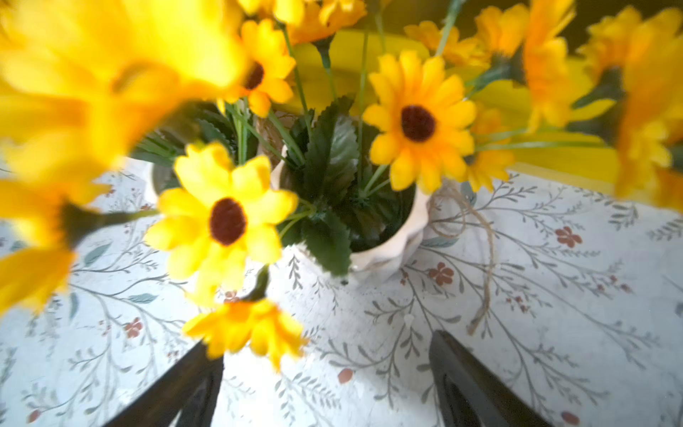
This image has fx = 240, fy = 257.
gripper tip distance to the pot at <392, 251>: 0.05 meters
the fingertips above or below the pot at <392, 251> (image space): below
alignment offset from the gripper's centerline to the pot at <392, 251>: right by 0.03 meters / up by 0.02 meters
